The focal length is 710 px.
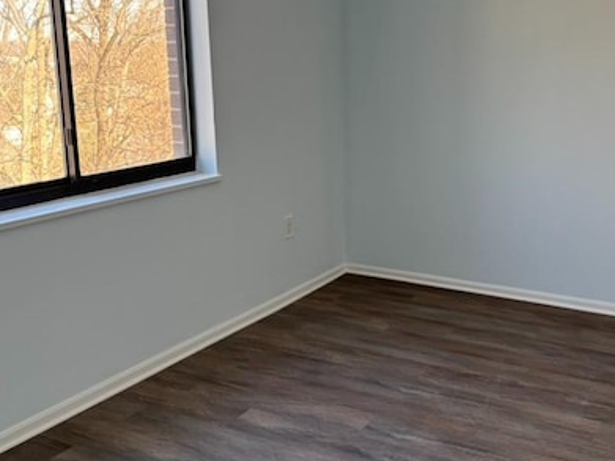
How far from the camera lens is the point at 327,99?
4.26m

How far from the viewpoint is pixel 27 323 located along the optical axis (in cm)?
275

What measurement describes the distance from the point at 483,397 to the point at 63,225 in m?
1.82

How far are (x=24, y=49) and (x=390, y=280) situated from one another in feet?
8.29

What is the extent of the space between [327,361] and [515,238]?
1.37 metres

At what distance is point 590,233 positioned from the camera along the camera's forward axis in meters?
3.73

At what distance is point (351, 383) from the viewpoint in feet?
10.2

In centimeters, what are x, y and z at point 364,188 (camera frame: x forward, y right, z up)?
(447, 36, 27)

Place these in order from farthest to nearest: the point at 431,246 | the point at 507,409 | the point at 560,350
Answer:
the point at 431,246, the point at 560,350, the point at 507,409

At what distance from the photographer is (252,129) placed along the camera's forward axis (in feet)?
12.2

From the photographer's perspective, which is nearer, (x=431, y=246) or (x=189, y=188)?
(x=189, y=188)

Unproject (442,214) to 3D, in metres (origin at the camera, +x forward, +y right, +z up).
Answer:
(4.19, 0.81, 0.09)

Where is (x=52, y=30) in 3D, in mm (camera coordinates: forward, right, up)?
(2827, -981, 776)

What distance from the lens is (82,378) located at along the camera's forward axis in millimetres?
2987

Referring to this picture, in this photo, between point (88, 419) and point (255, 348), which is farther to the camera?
point (255, 348)

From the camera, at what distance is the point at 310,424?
9.18 feet

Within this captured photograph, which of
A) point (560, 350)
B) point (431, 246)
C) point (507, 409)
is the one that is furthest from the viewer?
point (431, 246)

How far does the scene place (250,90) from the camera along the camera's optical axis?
367 centimetres

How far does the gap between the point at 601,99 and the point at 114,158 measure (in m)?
2.43

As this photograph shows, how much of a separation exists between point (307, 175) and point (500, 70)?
4.15 feet

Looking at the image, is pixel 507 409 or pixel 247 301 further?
pixel 247 301

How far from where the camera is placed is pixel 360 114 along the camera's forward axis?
4366 millimetres

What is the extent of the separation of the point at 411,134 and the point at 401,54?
18.8 inches
